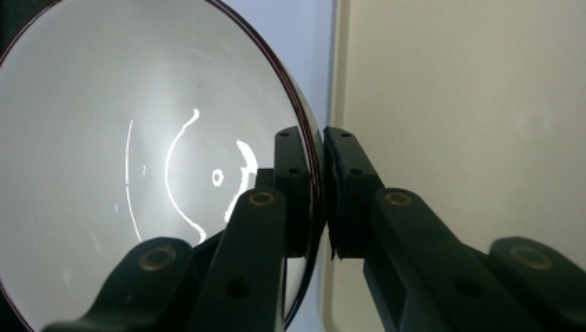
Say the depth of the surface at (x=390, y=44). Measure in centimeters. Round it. 22 cm
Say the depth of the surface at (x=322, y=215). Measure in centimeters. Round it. 9 cm
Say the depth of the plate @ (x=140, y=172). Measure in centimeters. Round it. 17 cm
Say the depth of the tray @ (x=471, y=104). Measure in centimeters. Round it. 21 cm
